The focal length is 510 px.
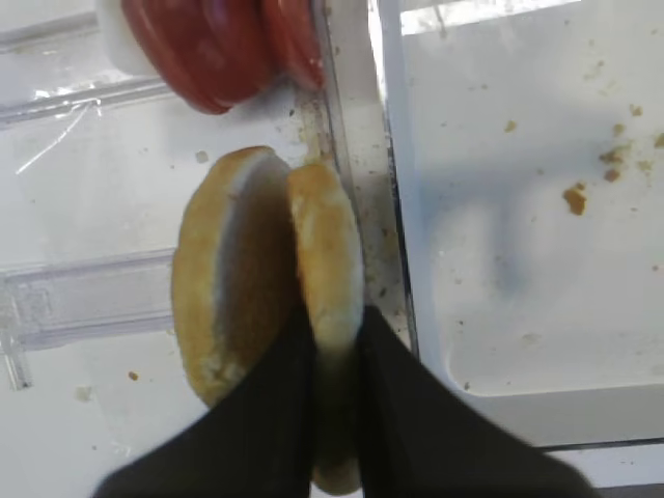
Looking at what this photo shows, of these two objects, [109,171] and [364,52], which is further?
[109,171]

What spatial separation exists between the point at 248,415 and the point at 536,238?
0.16 m

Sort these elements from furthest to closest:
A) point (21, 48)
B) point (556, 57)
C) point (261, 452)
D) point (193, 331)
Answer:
point (21, 48) → point (556, 57) → point (193, 331) → point (261, 452)

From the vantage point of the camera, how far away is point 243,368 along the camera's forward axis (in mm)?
116

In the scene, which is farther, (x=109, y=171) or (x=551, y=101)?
(x=109, y=171)

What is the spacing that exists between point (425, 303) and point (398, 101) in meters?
0.09

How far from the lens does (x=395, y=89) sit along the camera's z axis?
199 millimetres

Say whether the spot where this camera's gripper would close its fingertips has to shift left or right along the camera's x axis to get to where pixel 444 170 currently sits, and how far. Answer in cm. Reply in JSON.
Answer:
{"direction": "right", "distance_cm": 4.4}

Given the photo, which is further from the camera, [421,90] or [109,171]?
[109,171]

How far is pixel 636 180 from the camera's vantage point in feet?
0.64

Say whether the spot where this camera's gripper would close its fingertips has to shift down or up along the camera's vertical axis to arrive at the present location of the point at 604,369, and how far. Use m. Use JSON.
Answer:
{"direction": "down", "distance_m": 0.033}

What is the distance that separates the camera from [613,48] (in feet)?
0.61

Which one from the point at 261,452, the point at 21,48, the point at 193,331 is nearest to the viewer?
the point at 261,452

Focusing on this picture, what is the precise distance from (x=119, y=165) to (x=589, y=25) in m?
0.20

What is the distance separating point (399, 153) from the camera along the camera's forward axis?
20.4 centimetres

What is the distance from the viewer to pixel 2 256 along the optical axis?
237mm

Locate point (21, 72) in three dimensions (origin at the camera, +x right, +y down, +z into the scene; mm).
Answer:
(-132, -65, 217)

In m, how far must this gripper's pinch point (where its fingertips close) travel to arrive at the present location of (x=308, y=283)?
0.03

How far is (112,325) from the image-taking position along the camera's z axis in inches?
9.40

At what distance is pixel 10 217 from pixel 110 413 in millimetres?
104

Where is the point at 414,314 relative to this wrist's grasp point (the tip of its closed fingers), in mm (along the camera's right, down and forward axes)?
(34, 11, 99)

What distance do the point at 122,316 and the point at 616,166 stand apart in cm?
22.0

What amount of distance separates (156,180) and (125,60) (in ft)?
0.24

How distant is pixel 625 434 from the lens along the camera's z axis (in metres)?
0.20

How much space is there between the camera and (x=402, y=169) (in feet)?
0.68

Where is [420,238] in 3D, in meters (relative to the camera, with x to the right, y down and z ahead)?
(0.036, 0.005, 0.211)

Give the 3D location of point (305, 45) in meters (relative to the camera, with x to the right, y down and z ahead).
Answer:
(-0.008, -0.053, 0.151)
